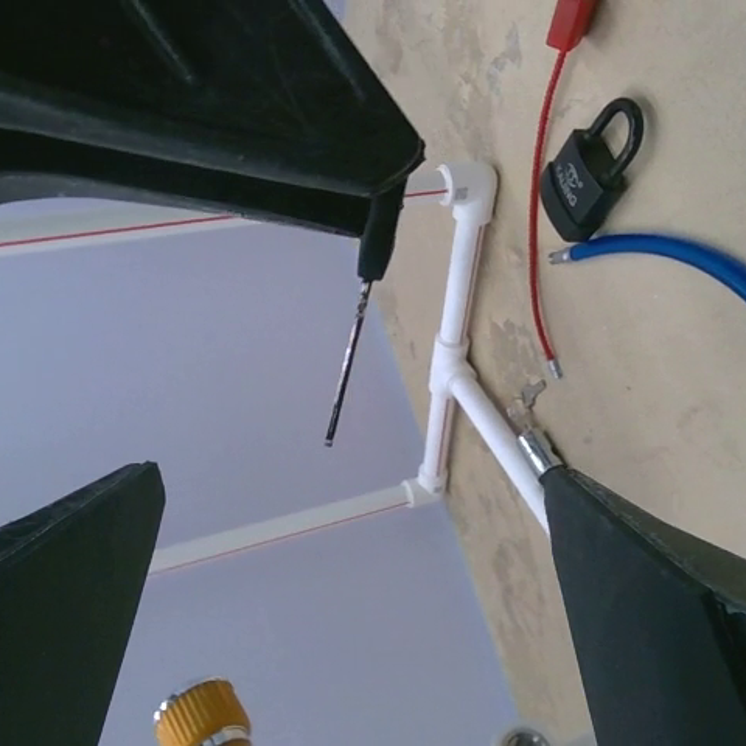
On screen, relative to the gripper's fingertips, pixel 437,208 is higher.
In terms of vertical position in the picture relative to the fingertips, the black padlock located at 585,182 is further up.
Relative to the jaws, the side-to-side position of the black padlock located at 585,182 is 0.13 m right.
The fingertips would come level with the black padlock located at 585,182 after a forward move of 0.28 m.
